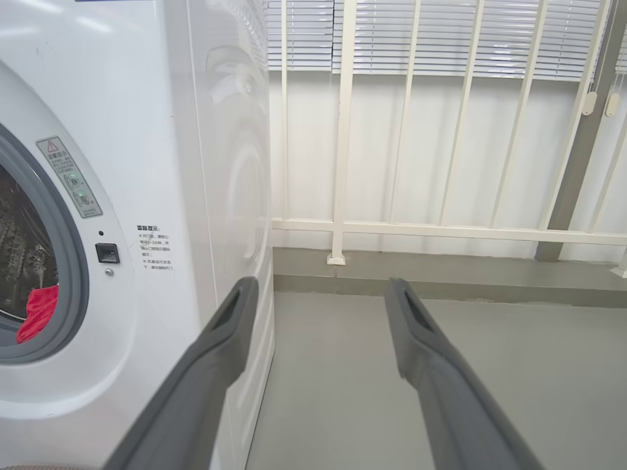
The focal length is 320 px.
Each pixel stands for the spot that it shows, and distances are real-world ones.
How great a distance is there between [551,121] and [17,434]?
1.694 m

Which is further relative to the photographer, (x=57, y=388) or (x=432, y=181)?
(x=432, y=181)

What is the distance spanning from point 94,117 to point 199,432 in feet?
1.002

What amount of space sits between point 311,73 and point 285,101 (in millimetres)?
138

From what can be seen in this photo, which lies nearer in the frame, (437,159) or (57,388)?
(57,388)

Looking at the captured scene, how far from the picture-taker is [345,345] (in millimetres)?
928

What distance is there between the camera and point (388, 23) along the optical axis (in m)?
1.139

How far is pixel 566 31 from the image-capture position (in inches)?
43.89

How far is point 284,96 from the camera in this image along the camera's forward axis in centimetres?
121.5

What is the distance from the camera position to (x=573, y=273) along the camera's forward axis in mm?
1260

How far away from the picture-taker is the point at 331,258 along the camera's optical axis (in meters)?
1.325

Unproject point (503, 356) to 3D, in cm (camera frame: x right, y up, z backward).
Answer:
(54.3, -34.7, -88.7)

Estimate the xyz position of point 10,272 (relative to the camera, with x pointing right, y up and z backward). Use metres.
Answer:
(-0.433, -0.053, -0.438)

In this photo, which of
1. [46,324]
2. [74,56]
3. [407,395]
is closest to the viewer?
[74,56]

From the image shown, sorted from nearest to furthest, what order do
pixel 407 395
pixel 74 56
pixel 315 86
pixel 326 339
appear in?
1. pixel 74 56
2. pixel 407 395
3. pixel 326 339
4. pixel 315 86

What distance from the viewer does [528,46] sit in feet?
3.745

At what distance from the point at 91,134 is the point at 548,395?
1017 mm

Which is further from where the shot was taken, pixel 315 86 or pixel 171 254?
pixel 315 86

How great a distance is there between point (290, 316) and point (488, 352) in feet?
2.016

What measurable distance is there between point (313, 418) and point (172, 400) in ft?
2.371

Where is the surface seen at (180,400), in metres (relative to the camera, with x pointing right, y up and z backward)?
(-0.027, -0.034, -0.062)

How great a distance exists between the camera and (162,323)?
0.336 meters

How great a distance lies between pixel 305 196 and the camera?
1.351 meters
